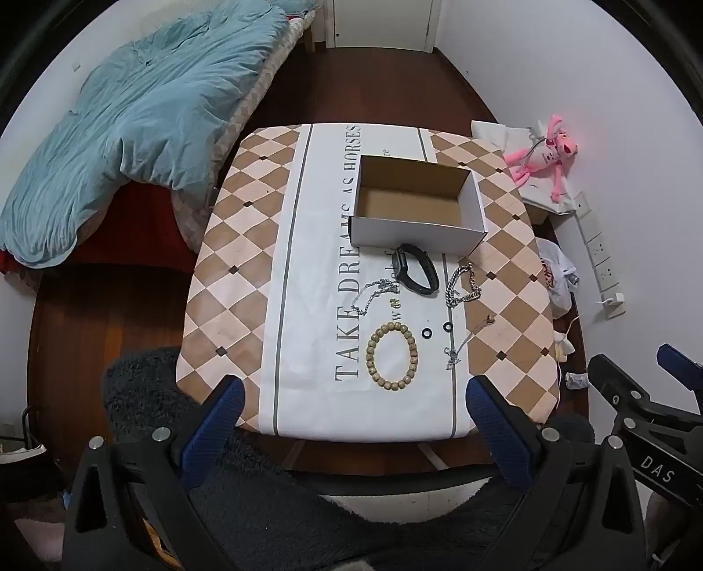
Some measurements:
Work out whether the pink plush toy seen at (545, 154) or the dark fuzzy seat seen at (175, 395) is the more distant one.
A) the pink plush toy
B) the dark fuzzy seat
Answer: A) the pink plush toy
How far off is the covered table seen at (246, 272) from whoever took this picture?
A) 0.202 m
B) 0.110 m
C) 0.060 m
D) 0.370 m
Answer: D) 0.370 m
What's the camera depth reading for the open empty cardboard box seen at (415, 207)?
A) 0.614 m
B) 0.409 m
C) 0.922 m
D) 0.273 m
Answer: B) 0.409 m
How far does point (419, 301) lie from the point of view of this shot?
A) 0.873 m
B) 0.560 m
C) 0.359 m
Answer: C) 0.359 m
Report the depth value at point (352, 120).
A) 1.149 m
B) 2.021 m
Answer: A) 1.149 m
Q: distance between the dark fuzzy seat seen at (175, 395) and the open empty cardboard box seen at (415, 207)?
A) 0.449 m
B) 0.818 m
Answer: A) 0.449 m
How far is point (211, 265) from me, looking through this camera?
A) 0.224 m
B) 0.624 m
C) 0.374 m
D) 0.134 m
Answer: C) 0.374 m
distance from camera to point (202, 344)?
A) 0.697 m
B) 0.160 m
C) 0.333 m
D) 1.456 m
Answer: C) 0.333 m
